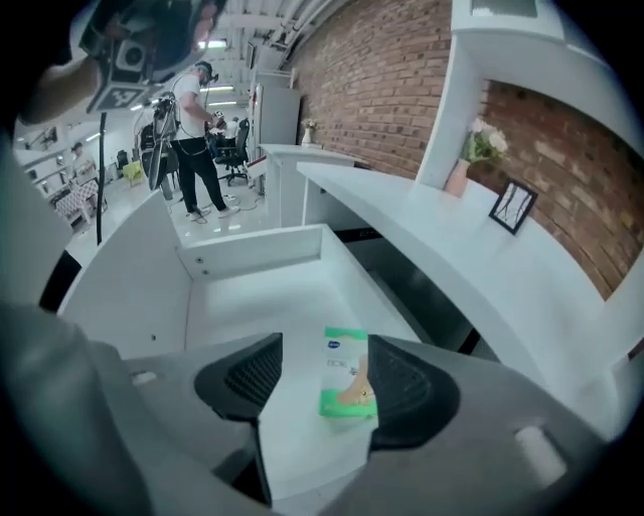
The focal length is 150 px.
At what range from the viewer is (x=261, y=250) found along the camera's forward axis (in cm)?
28.9

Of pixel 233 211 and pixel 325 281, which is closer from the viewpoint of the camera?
pixel 325 281

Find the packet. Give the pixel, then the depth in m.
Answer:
[346,375], 0.192 m

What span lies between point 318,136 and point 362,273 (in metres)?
1.863

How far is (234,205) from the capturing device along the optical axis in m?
1.761

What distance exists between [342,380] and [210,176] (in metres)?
1.904

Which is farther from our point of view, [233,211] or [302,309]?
[233,211]

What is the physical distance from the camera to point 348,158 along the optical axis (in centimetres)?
84.2

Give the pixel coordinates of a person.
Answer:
(196, 132)

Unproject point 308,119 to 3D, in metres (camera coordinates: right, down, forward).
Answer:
(-0.185, -1.798, 1.589)

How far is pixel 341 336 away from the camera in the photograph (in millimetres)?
237

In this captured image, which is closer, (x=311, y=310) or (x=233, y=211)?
(x=311, y=310)

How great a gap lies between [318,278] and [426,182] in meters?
0.457

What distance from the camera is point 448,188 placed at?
1.477 ft

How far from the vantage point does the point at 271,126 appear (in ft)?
4.907

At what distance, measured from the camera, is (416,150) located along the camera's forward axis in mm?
631

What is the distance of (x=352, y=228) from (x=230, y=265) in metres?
0.302

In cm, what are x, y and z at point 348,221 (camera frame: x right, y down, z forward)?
(6.6, -9.2, 37.6)

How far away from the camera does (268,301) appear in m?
0.264
